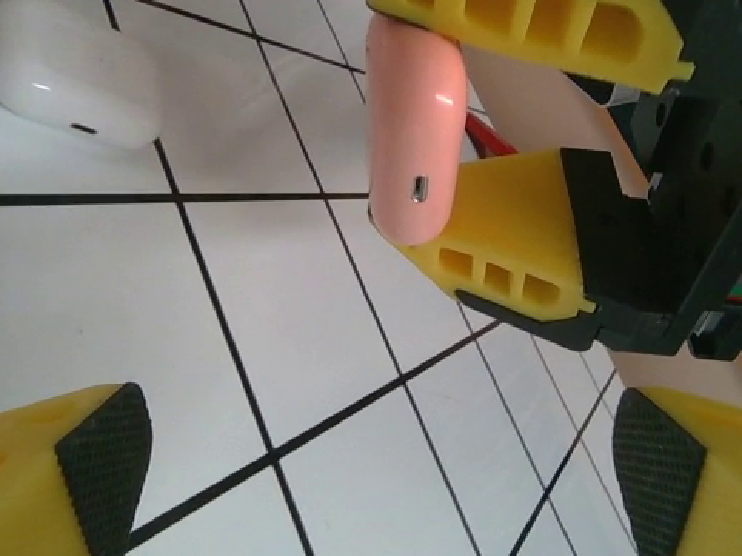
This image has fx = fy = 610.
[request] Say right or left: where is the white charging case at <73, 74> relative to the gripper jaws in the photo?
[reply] Left
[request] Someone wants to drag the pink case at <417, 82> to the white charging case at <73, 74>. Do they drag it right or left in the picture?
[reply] Left
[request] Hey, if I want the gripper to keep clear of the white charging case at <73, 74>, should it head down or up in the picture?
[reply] Down
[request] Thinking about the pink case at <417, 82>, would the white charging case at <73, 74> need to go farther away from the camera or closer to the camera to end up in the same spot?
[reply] Closer
